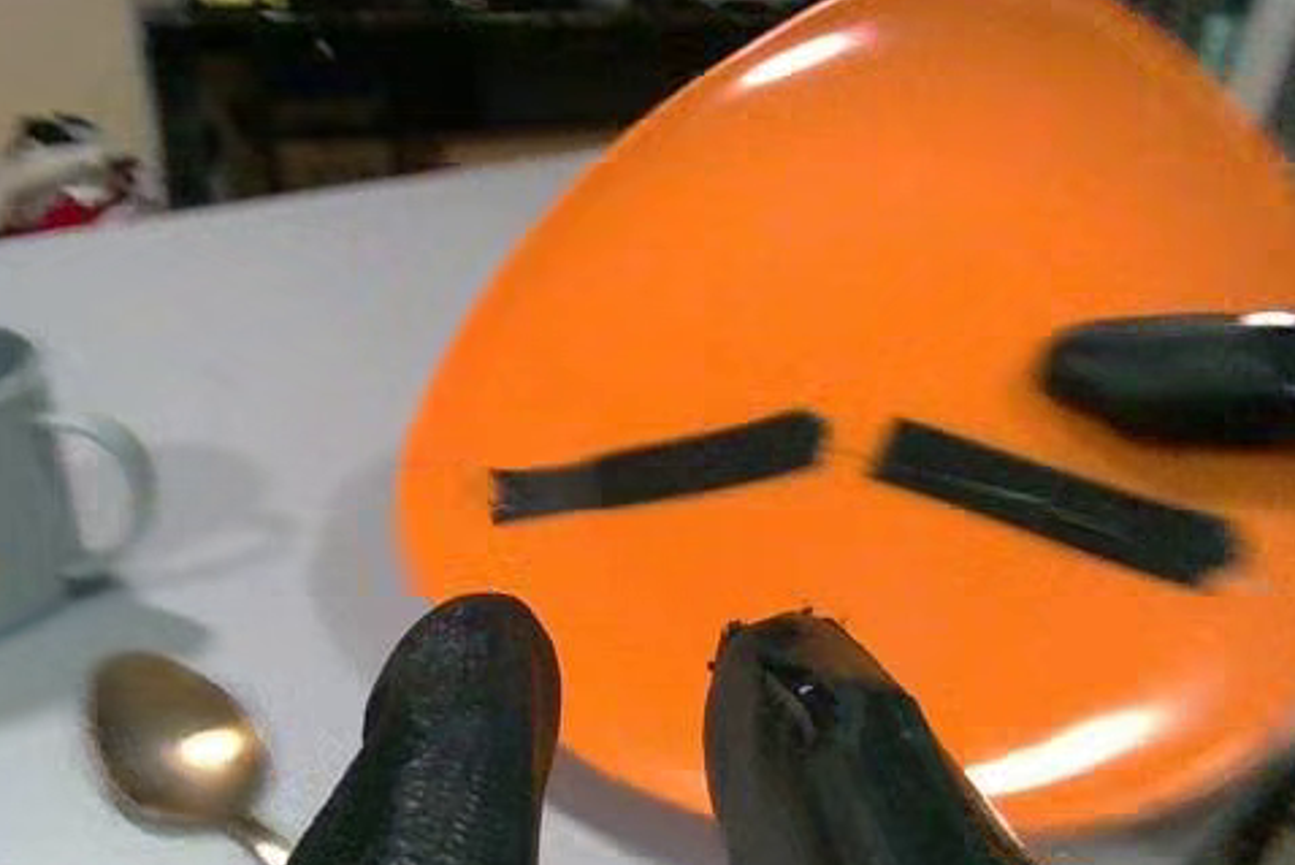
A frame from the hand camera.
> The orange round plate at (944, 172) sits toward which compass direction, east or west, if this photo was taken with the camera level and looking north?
east
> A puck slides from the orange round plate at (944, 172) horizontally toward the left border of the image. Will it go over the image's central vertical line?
yes
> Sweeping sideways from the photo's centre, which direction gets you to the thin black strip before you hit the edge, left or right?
right
